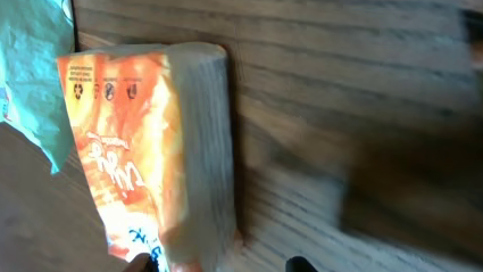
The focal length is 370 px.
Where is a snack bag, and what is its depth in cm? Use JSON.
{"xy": [144, 90], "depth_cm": 8.9}
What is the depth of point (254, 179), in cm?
11.7
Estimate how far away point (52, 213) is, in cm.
23.0
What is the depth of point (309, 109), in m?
0.097
